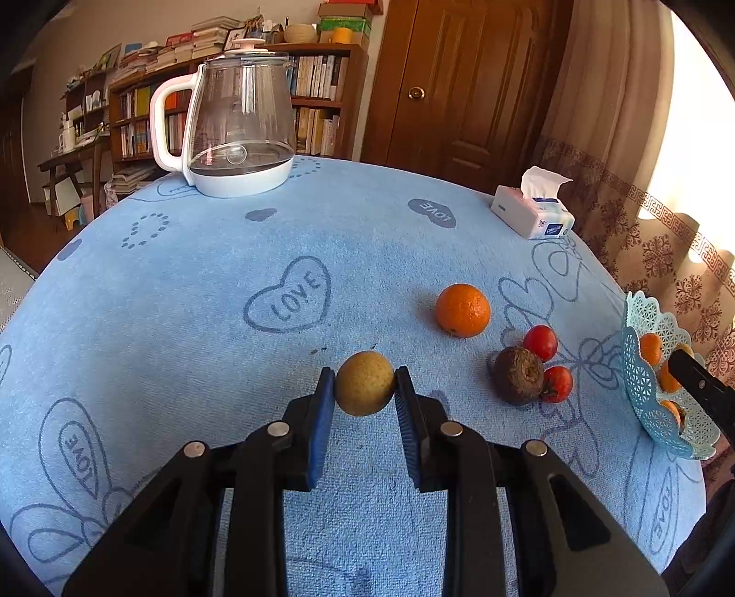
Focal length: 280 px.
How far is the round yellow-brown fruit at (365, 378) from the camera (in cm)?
11.6
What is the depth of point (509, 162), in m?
1.119
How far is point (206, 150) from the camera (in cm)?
27.0
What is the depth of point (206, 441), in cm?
11.6
